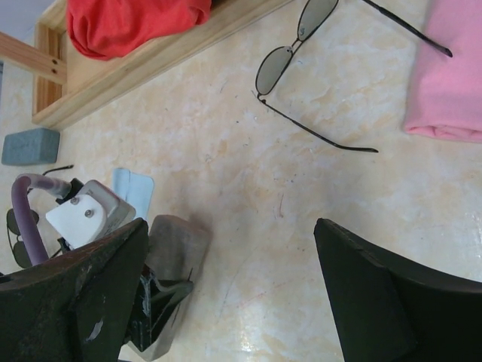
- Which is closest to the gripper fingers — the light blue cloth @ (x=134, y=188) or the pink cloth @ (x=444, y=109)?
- The pink cloth.
